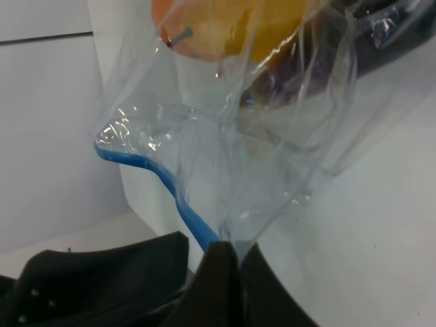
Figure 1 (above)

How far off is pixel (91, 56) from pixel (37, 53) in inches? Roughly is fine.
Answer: 3 inches
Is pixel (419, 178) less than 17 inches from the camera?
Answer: yes
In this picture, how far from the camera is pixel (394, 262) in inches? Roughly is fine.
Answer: 10 inches
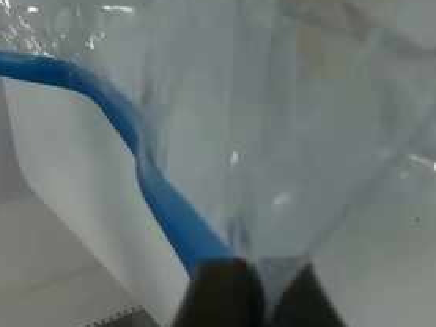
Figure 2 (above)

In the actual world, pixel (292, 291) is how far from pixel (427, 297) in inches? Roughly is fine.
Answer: 9 inches
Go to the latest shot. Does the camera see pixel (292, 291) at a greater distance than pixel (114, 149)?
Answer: no
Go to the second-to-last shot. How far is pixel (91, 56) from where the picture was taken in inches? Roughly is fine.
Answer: 28 inches
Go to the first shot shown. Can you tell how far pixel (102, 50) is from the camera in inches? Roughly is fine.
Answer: 26 inches
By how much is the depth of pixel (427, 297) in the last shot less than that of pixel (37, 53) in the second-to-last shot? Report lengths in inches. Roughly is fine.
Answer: 13 inches
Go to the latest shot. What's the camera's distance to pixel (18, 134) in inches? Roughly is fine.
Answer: 29 inches
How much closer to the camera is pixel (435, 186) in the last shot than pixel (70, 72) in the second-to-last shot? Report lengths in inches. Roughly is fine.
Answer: 15 inches
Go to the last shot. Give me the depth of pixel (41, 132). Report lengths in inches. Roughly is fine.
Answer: 27 inches
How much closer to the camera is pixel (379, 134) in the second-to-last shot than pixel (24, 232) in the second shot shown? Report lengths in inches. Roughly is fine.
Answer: 40 inches
